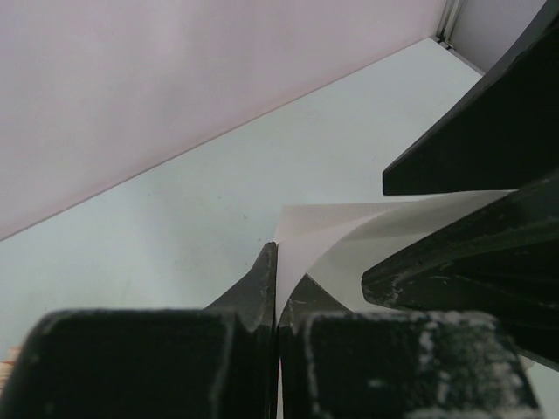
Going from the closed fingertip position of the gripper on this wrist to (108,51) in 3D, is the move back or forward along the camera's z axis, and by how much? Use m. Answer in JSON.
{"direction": "forward", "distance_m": 0.333}

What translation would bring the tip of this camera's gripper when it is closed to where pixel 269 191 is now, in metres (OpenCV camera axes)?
(-0.022, -0.055, 0.473)

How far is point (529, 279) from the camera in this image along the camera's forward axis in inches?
3.63

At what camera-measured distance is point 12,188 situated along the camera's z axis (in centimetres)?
56.7

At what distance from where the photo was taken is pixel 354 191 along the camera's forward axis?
60.7 centimetres

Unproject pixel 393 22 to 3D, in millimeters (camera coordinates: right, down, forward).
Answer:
(234, -401, 713)

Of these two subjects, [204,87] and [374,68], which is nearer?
[204,87]

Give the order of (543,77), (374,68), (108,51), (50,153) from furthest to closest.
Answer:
(374,68), (50,153), (108,51), (543,77)

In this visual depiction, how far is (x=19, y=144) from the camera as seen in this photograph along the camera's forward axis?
0.517 meters

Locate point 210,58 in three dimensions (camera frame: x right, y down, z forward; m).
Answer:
(-0.120, -0.257, 0.570)

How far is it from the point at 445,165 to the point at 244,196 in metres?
0.493

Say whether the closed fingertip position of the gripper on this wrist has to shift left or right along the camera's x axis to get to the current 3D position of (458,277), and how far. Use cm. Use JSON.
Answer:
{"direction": "right", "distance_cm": 5.5}

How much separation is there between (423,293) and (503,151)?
0.070m

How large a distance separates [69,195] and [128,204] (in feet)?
0.368

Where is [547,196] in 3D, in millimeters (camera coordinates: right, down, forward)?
(59, -3, 75)

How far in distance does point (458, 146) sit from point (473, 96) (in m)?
0.020

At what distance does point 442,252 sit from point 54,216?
0.722 metres

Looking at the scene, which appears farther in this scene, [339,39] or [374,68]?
[374,68]

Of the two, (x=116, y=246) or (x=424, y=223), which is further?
(x=116, y=246)

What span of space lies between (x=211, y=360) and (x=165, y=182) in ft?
2.168

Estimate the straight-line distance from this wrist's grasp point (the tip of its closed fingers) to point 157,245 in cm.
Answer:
49.0

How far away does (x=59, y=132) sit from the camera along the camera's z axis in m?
0.533

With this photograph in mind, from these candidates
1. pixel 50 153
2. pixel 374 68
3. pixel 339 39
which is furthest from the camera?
pixel 374 68

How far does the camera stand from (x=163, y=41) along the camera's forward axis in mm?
510

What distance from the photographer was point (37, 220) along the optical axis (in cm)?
63.5

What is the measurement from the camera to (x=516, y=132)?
5.08 inches

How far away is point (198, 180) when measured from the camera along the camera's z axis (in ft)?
2.129
